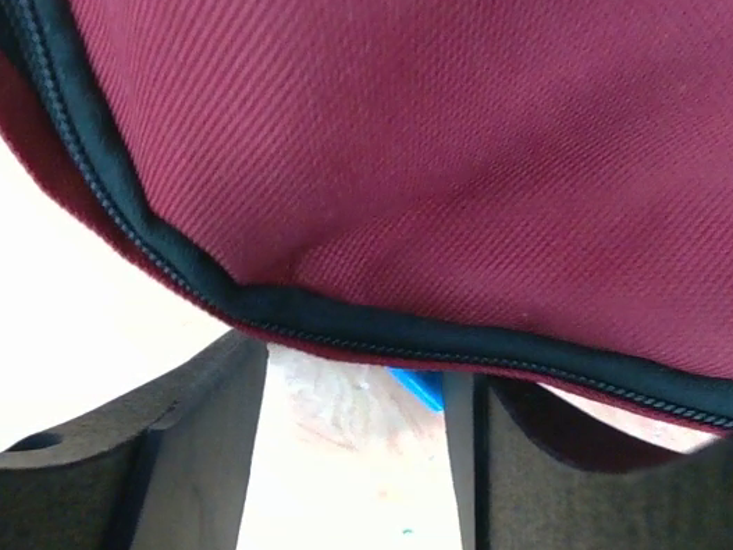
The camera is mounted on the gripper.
Question: hmm, the red fabric near <595, 135>... left of my hand or right?
[A] left
[B] right
Answer: [B]

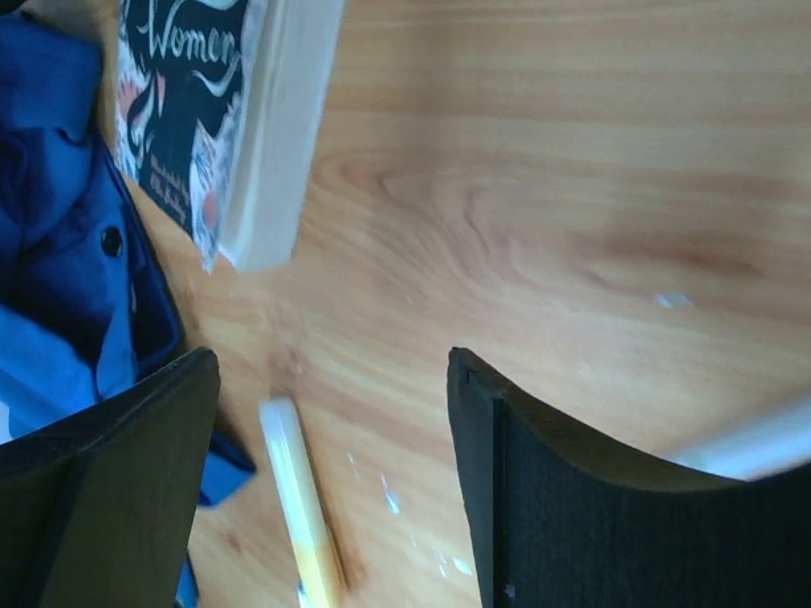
Question: hmm, the book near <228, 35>... left of my hand or right?
[A] right
[B] left
Answer: [B]

